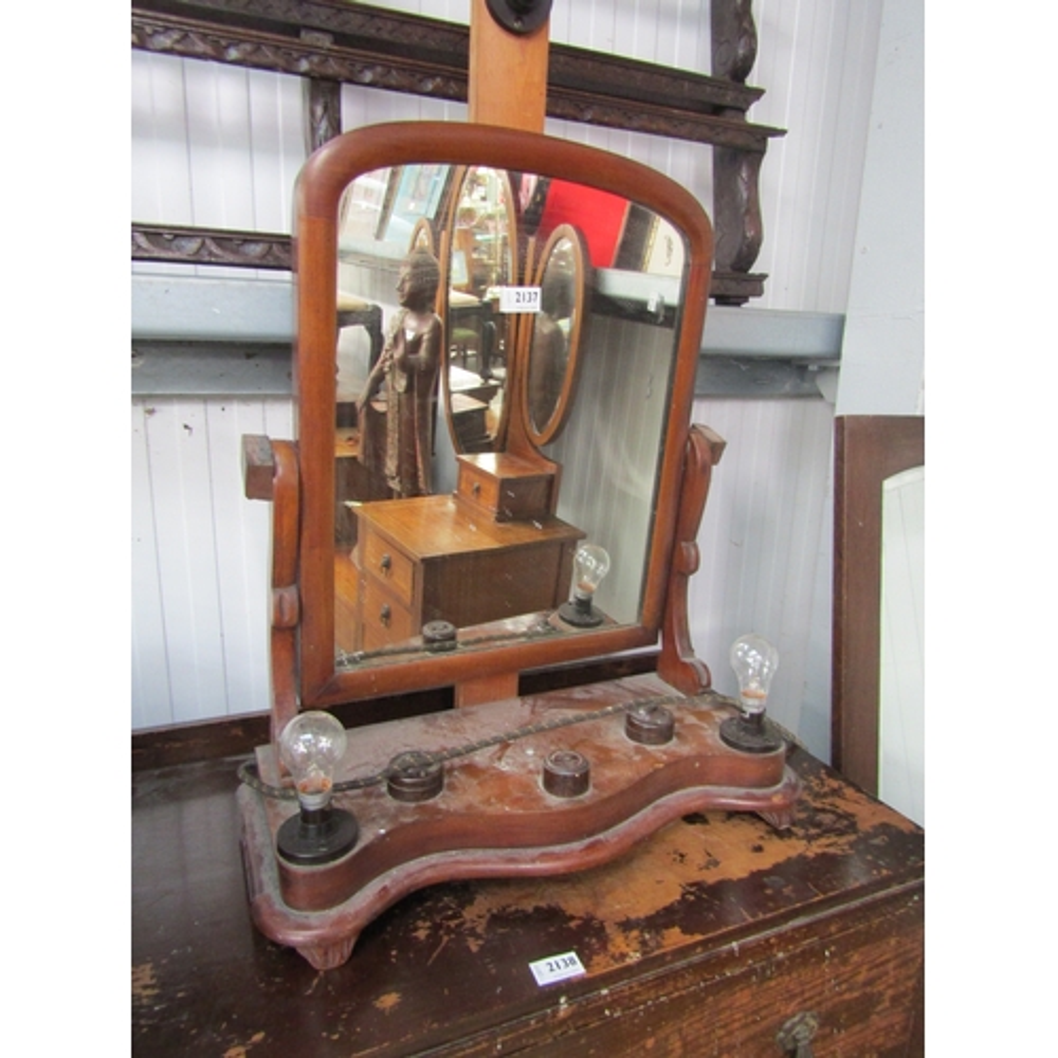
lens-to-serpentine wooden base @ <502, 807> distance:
1.30 m
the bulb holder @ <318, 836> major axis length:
0.09 m
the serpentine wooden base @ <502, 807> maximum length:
0.61 m
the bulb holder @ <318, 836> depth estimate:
1.20 m
